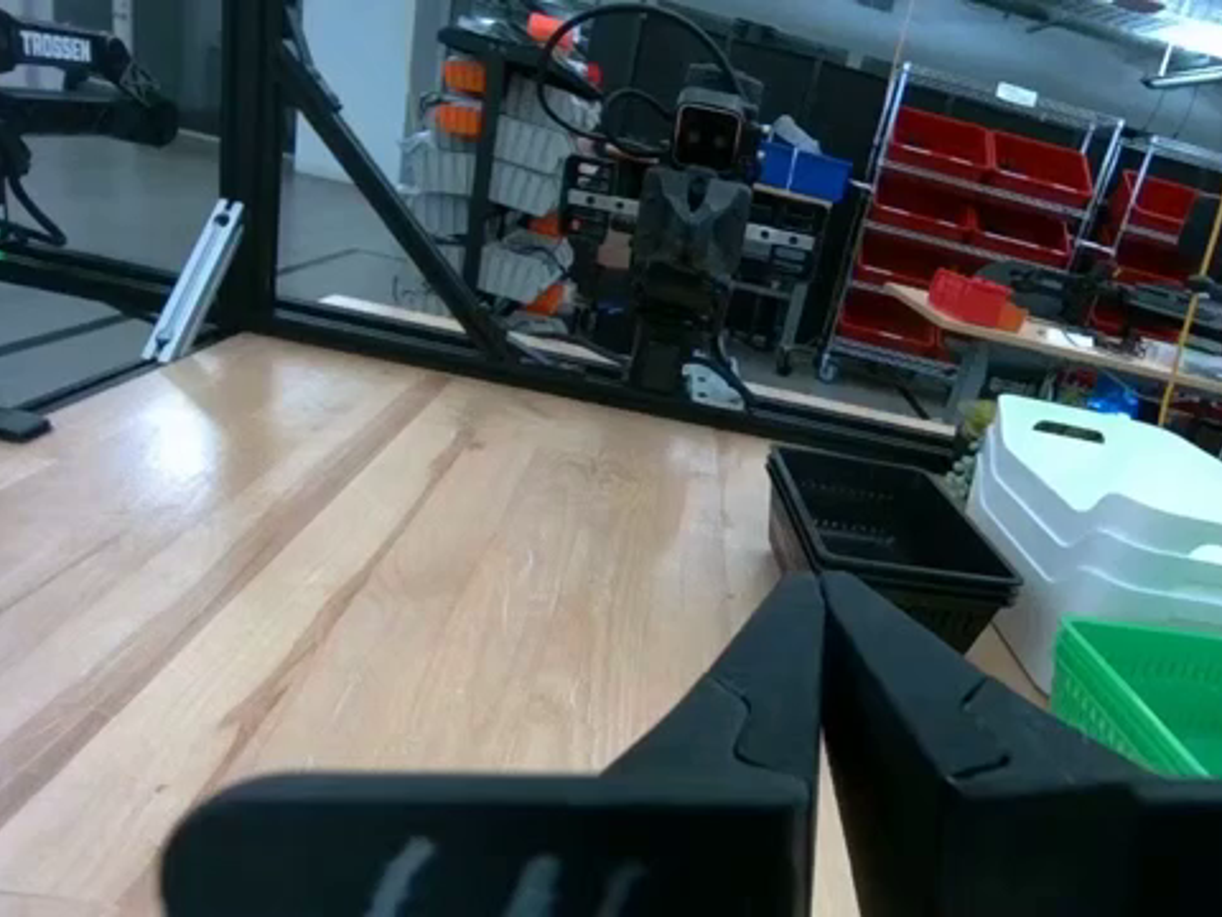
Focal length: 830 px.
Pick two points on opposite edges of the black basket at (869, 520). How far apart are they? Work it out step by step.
Actual size: about 14.8 cm
Opposite edges: (771, 481), (1013, 595)
Apparent size = sqrt((1013 - 771)^2 + (595 - 481)^2) = 268 px
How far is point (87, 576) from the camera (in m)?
0.350
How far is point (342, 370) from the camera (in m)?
0.652
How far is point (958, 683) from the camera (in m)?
0.073
